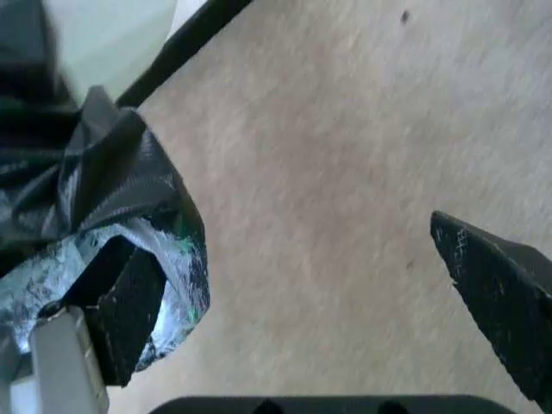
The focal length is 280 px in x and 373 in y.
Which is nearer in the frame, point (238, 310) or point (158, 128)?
point (238, 310)

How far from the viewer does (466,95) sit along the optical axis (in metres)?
0.359

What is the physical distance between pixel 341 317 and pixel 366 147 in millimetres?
184

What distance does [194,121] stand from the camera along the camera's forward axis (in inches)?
21.60

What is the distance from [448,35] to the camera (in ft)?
1.237

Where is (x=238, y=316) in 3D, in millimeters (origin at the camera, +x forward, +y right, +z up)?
(450, -54, -128)

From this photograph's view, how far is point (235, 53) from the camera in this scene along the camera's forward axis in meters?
0.527

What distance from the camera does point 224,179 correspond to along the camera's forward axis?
49.9 centimetres

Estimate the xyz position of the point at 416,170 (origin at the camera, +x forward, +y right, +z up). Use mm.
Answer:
(372, 192, 39)

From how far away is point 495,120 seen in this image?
342mm

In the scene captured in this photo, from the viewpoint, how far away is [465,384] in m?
0.318

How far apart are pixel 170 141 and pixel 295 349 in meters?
0.389

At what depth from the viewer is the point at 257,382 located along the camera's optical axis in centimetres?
42.1

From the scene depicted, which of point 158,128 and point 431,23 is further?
point 158,128

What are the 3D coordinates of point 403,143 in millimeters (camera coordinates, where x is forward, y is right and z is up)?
(383, 180, 68)

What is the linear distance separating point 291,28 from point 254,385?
1.453 ft

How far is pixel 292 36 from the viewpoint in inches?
18.87

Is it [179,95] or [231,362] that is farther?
[179,95]

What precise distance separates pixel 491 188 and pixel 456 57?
13.9cm

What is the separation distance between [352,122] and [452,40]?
0.496 feet

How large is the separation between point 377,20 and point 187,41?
1.148 ft
